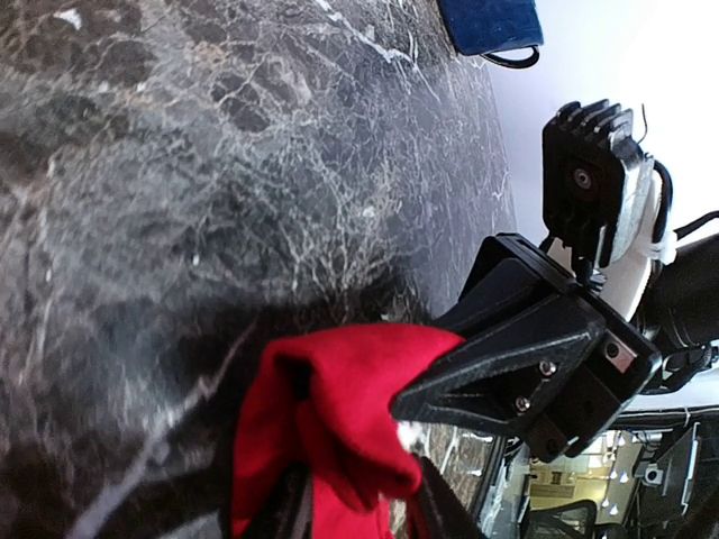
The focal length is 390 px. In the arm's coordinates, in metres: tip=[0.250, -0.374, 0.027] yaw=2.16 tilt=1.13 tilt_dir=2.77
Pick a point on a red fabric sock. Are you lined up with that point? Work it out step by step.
Red fabric sock: pixel (338, 431)
Where the gripper would land, going straight down: (303, 460)
Error right in the picture ≈ -0.020 m (measured in the arm's xy plane; from this camera angle, the point appears right of the landing spot)
Error up in the picture ≈ 0.017 m
Picture right, in the arm's axes = (cos(yaw), sin(yaw)) = (cos(2.16), sin(2.16)) = (-0.556, 0.831)
Picture up, in the arm's axes = (-sin(yaw), cos(yaw)) = (-0.831, -0.556)
Move = error right * picture right + error up * picture up = -0.020 * (-0.556, 0.831) + 0.017 * (-0.831, -0.556) = (-0.003, -0.026) m
New position = tip + move = (0.250, -0.374) + (-0.003, -0.026) = (0.247, -0.400) m
Length of the move = sqrt((-0.003)^2 + (-0.026)^2) = 0.026 m
Lined up (within 0.02 m)? 0.026 >= 0.02, so no
